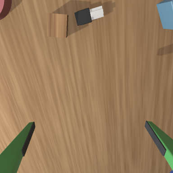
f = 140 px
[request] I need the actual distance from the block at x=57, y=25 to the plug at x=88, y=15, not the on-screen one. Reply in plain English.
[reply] Straight-line distance, the block at x=57, y=25 to the plug at x=88, y=15: 38 mm.
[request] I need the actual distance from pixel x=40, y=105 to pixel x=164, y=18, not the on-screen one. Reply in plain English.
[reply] Straight-line distance, pixel x=40, y=105 to pixel x=164, y=18: 206 mm.
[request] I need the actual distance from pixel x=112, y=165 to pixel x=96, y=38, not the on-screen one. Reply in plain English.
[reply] Straight-line distance, pixel x=112, y=165 to pixel x=96, y=38: 249 mm.
